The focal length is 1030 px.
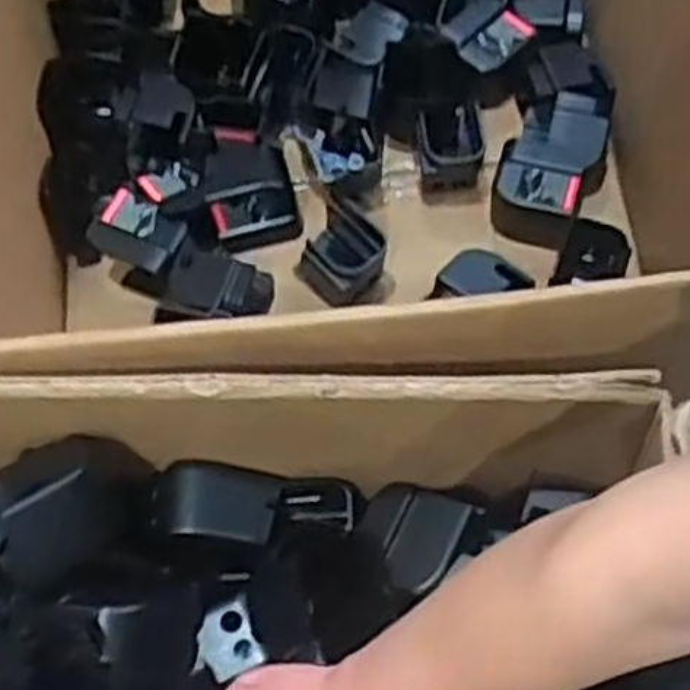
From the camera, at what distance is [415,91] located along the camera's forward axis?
961mm

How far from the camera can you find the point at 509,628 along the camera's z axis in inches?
15.09

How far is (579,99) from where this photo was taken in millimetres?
959

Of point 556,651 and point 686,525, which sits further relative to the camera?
point 556,651

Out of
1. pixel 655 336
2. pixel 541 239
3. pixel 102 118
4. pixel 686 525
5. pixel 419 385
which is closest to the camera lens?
pixel 686 525

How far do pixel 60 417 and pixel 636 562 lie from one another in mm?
391

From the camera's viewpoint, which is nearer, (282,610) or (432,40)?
(282,610)

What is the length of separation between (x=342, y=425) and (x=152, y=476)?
15.2cm

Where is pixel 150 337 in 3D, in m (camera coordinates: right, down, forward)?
(-0.111, -0.003, 0.613)

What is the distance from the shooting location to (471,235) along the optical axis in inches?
38.03

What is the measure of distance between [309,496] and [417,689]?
0.973 feet

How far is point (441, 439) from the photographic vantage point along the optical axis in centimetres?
63.1

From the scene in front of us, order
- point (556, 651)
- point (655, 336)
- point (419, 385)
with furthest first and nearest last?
point (655, 336) > point (419, 385) > point (556, 651)

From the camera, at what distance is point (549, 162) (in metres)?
0.921

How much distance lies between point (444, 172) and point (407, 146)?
0.072m

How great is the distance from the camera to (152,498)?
699 mm

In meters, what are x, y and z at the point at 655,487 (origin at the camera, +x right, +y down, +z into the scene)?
(0.105, 0.048, 0.339)

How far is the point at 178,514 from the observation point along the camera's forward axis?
2.199 feet

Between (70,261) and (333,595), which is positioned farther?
(70,261)

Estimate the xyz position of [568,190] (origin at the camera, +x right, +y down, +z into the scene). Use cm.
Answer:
(19.7, -13.5, 90.9)

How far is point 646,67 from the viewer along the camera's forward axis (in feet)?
3.079

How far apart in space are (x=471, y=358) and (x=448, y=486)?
103mm

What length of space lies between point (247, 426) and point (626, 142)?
52.5cm
